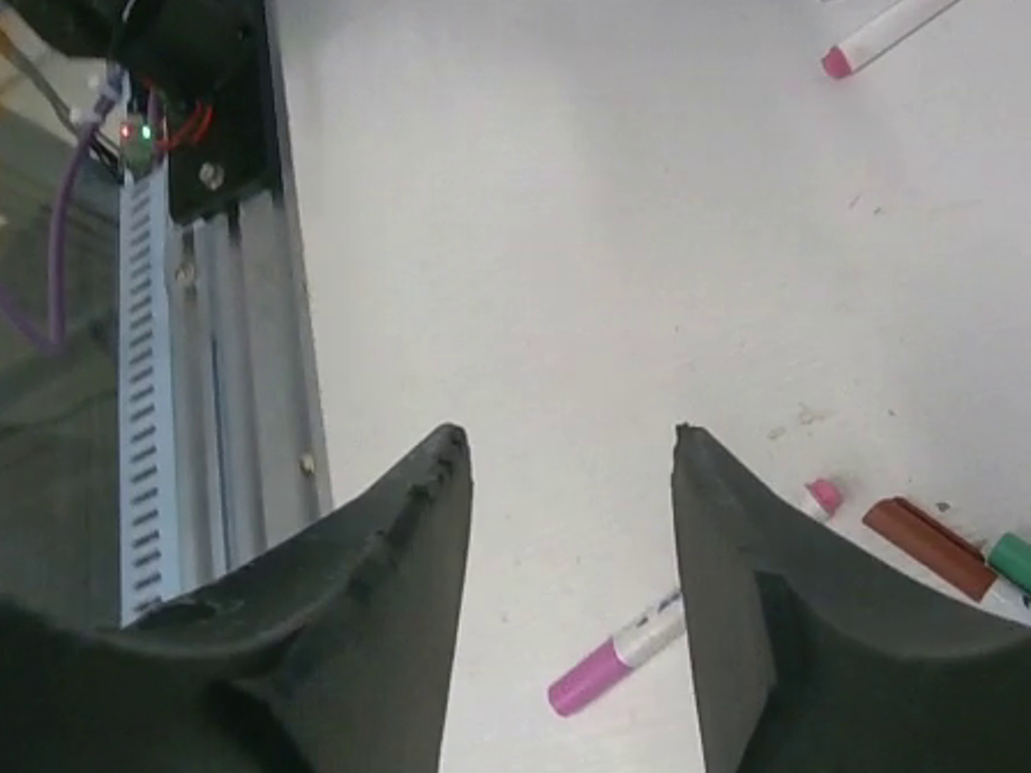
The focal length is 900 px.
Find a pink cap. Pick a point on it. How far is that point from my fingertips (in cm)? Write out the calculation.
Where the fingertips would meet: pixel (571, 447), depth ≈ 14.9 cm
Pink cap: pixel (600, 670), depth ≈ 31.2 cm
Forward = object depth - fingertip depth = 31.2 - 14.9 = 16.3 cm
Right of the fingertips ≈ 0.9 cm
Down from the fingertips ≈ 9.7 cm
Distance = sqrt(forward^2 + right^2 + down^2) = sqrt(16.3^2 + 0.9^2 + 9.7^2) = 19.0 cm
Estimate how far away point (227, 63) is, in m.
0.50
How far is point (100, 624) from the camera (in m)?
0.43
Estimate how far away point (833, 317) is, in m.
0.33
